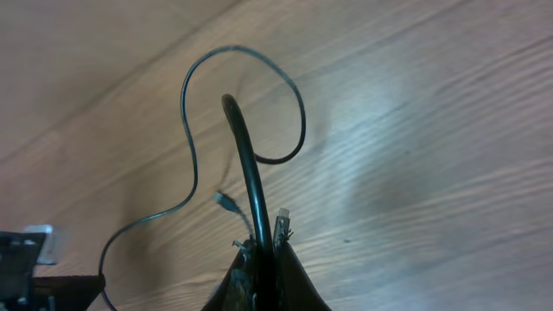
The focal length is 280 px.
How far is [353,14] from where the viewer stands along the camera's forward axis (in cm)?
38.2

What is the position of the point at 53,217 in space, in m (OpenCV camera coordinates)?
(-0.453, 0.130, 0.569)

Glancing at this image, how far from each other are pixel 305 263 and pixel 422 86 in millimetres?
282

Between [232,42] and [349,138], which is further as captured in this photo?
[232,42]

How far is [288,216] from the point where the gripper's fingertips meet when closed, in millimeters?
315

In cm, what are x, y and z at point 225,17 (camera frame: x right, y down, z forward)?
(-7.9, -22.0, 45.0)

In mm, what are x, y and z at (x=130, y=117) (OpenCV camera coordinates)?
(-261, -67, 508)

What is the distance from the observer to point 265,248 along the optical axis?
0.084 meters

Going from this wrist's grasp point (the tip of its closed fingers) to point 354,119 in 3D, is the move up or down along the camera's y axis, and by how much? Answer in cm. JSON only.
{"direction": "up", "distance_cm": 8.1}

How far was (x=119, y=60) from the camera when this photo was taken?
0.468m

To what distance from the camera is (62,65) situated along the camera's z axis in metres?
0.430

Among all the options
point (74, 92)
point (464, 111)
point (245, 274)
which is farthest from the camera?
point (74, 92)

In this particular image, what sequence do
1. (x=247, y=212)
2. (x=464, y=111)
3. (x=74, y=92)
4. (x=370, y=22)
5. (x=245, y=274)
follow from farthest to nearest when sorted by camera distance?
(x=74, y=92), (x=247, y=212), (x=370, y=22), (x=464, y=111), (x=245, y=274)

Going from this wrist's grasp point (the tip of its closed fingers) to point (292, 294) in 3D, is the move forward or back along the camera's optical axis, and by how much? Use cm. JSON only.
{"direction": "back", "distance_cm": 3.5}

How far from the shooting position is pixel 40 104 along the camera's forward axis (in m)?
0.497

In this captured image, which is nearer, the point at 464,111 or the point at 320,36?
the point at 464,111

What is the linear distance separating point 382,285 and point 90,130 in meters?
0.572

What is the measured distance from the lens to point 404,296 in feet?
1.152

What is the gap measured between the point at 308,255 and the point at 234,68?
0.301 m

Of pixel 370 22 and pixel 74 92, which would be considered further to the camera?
pixel 74 92

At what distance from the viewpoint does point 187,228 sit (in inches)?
18.13

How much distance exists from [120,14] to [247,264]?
433mm

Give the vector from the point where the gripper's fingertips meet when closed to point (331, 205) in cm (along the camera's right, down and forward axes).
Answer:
(7.9, 3.5, 28.9)

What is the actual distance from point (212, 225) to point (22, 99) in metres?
0.387

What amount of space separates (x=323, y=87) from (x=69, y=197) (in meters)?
0.535

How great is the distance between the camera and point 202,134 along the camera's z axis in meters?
0.456

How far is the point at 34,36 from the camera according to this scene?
0.365m
